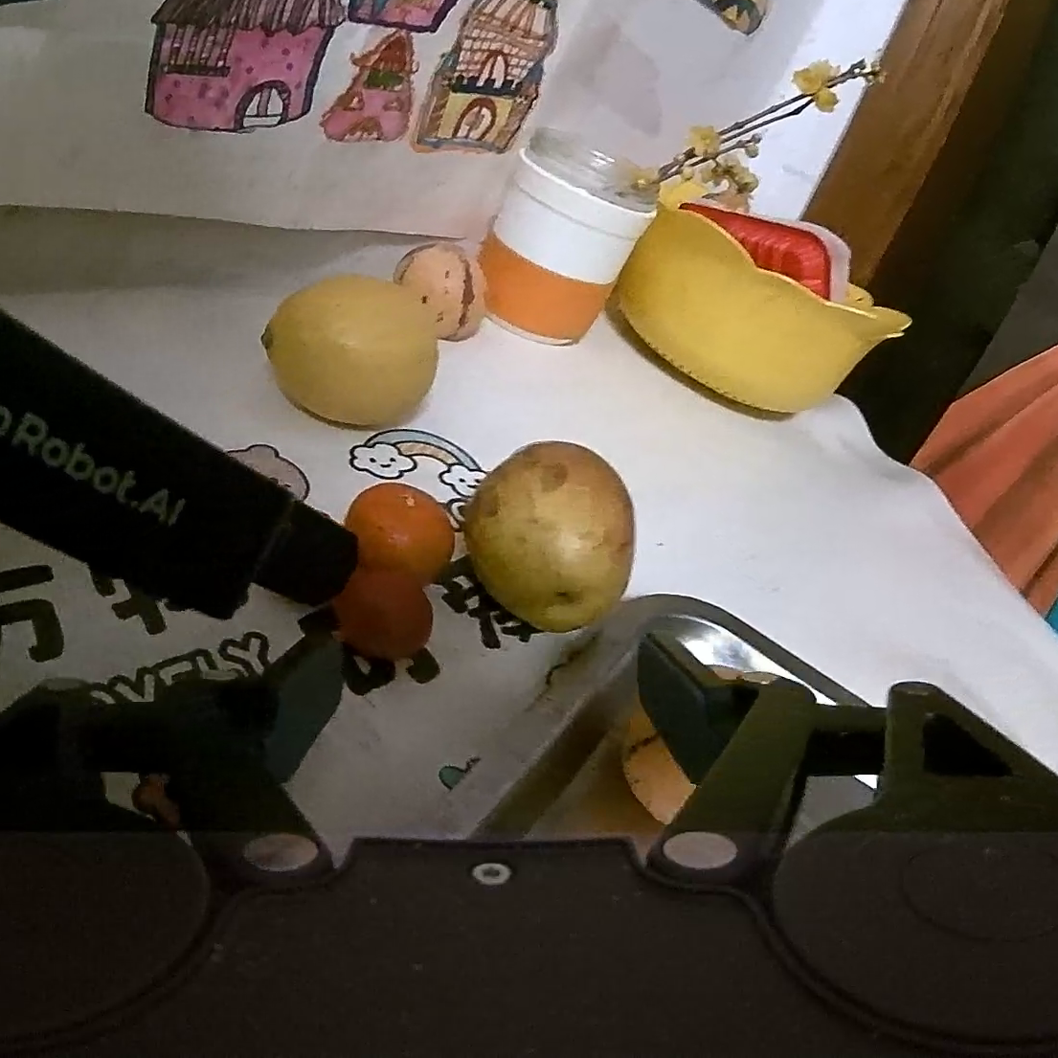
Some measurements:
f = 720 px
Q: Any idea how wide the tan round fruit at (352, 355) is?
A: ~6.2 centimeters
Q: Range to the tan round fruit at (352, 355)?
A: ~23.6 centimeters
